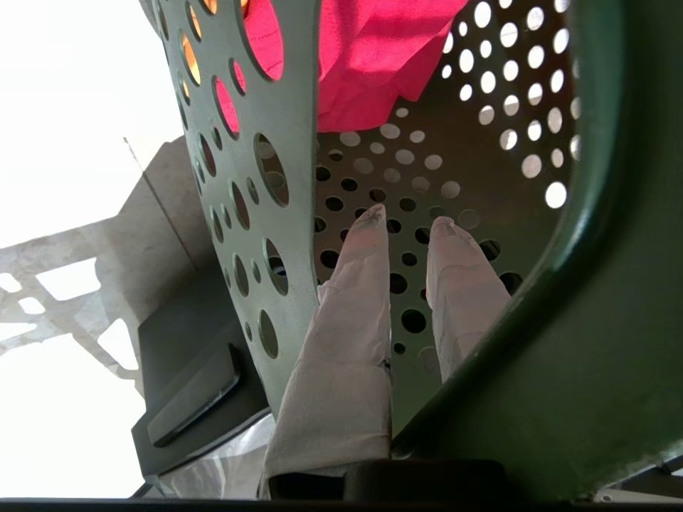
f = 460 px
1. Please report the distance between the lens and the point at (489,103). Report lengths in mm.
Roughly 267 mm.
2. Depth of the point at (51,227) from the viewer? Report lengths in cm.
Roughly 46.1 cm.
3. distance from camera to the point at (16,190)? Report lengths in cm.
Roughly 42.0 cm.
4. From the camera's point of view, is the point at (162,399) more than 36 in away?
No.
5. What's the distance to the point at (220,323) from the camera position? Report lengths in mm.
Roughly 451 mm.
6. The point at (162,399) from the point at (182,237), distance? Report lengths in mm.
Roughly 201 mm.
